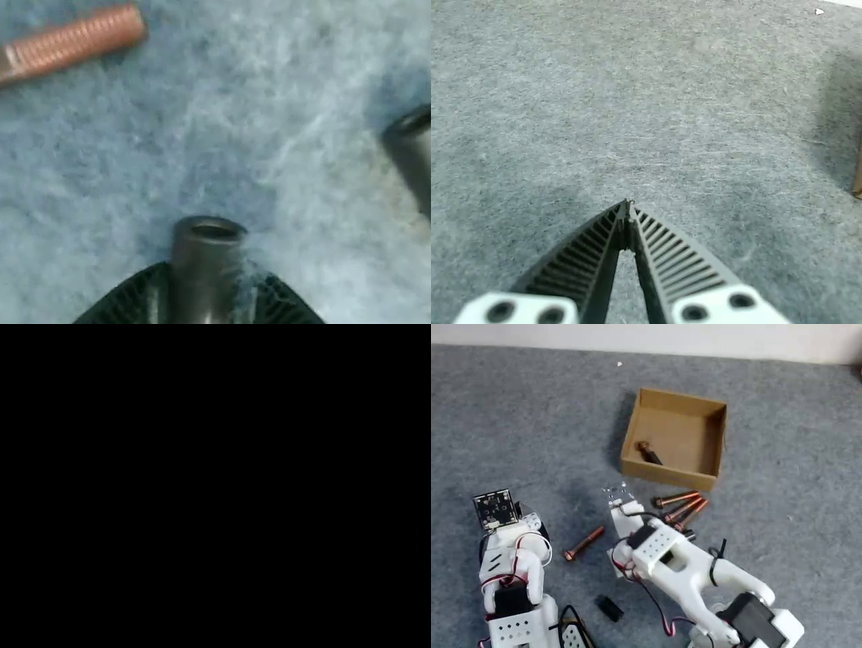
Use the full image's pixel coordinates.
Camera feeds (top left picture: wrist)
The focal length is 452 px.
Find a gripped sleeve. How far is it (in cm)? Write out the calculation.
Pixel: (205, 251)
Opposite edges: (165, 288), (236, 297)
Size in the image = √((236 − 165)² + (297 − 288)²) = 72 px
Real size ≈ 1.7 cm
Depth = focal length × real size ÷ size in the image = 452 × 1.7 ÷ 72 = 10.7 cm
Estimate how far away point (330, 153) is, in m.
0.10
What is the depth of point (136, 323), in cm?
10.0
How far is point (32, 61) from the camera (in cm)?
9.5
